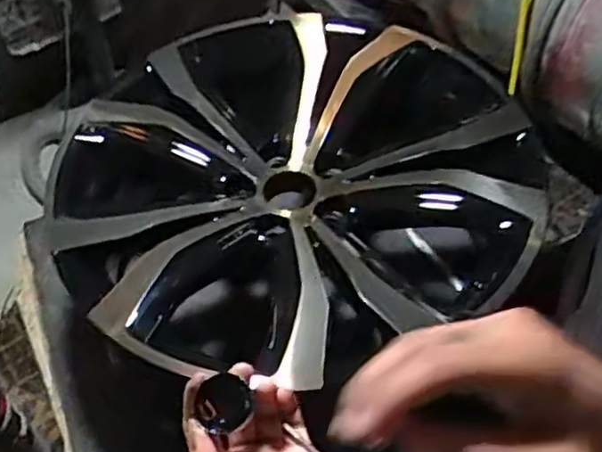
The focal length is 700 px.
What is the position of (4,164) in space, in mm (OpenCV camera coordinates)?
(-588, -122, 1358)

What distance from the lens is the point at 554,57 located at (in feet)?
3.027

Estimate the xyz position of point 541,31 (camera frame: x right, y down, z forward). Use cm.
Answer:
(29.5, -23.7, 90.6)

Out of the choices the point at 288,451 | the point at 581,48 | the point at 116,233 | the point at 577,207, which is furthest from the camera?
the point at 577,207

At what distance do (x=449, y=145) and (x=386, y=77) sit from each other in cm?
13.2

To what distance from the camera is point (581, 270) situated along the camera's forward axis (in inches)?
25.53

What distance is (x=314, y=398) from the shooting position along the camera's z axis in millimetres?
605

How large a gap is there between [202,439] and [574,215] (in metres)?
0.733

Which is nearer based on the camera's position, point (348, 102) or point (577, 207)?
point (348, 102)

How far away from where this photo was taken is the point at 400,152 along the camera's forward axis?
2.548 ft

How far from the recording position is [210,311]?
924mm

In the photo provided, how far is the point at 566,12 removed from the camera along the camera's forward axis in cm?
88.9

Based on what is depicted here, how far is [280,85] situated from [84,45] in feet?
1.535

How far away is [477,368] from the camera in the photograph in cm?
29.2

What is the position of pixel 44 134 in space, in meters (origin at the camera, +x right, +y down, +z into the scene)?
(-0.508, -0.182, 1.371)

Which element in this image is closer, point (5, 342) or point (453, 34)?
point (5, 342)

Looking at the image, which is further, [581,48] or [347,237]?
[581,48]

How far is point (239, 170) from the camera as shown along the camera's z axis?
80.6cm

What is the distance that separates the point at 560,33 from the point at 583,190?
22.2 centimetres

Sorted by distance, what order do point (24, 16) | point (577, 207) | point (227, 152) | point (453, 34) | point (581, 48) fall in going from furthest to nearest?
point (24, 16), point (453, 34), point (577, 207), point (581, 48), point (227, 152)

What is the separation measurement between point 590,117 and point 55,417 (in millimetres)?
793

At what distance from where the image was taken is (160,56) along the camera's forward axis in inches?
35.29

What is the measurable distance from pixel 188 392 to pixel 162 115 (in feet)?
1.526
